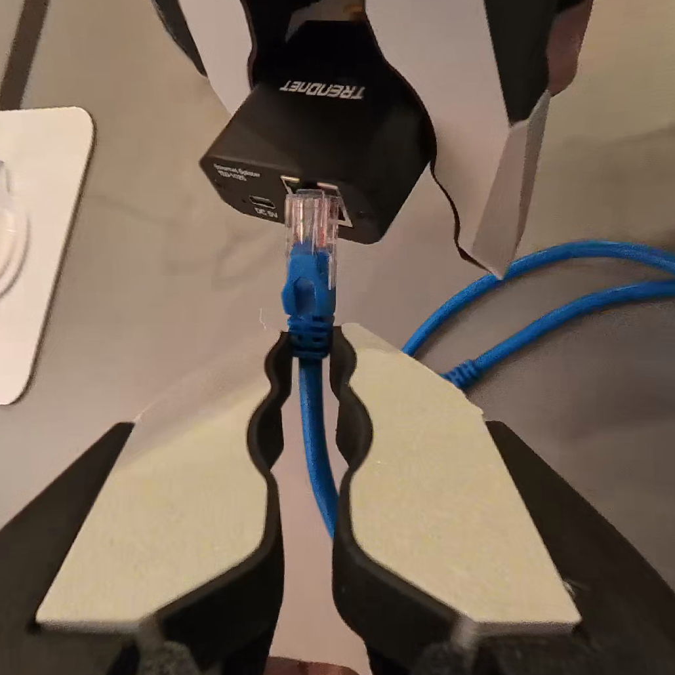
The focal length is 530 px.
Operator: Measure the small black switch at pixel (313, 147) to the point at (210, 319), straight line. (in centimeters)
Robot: The straight-line distance between the small black switch at pixel (313, 147) and the point at (210, 319) is 18.4 centimeters.
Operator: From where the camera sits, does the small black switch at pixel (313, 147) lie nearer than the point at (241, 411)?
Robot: no
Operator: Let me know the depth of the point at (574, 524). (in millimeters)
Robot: The point at (574, 524) is at a depth of 75 millimeters.
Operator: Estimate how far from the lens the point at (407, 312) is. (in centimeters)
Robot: The point at (407, 312) is at a depth of 23.7 centimeters.
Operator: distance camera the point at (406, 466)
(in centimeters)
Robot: Measured from the camera, the point at (406, 466) is 8.4 centimeters away.
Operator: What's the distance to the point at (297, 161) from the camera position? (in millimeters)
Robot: The point at (297, 161) has a depth from the camera of 124 millimeters.
